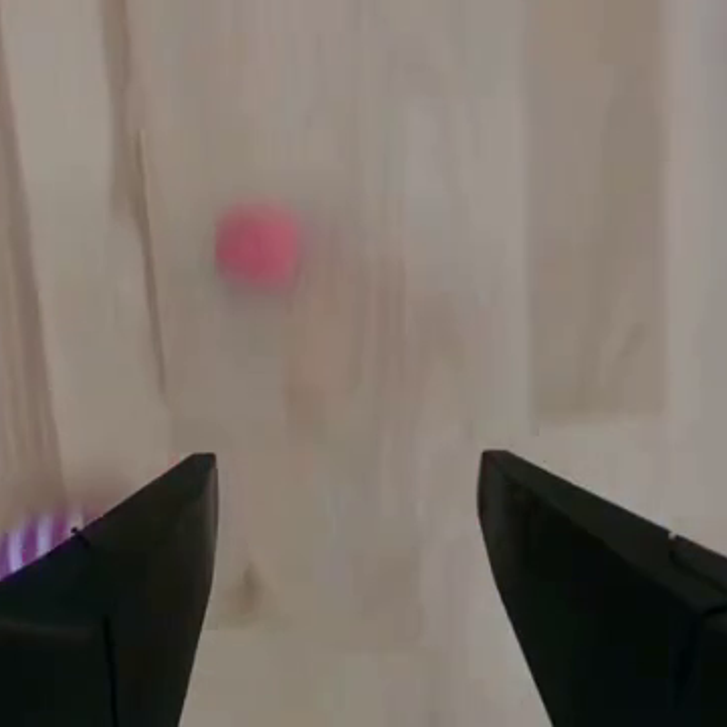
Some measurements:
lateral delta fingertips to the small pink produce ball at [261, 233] 0.8 inches to the left to line up with the small pink produce ball at [261, 233].
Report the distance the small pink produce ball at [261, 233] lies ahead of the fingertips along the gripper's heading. Estimated 5.9 inches.
